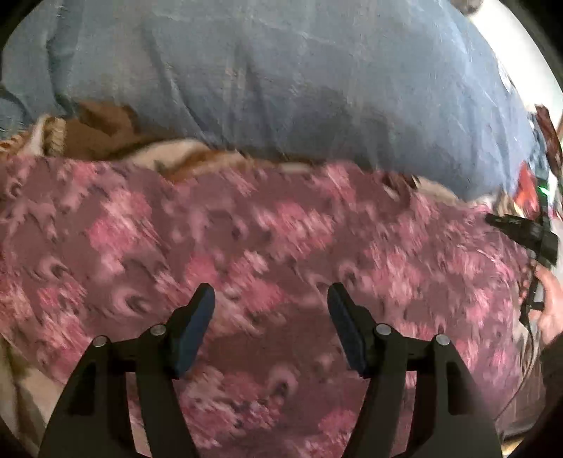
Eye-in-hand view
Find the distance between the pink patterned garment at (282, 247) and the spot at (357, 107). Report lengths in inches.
~7.9 in
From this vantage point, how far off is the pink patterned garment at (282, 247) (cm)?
~16.3 cm
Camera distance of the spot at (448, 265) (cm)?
~16.5 cm
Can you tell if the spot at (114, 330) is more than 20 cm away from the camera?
nope
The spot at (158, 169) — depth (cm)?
~20.0 cm
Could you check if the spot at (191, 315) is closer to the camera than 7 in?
yep
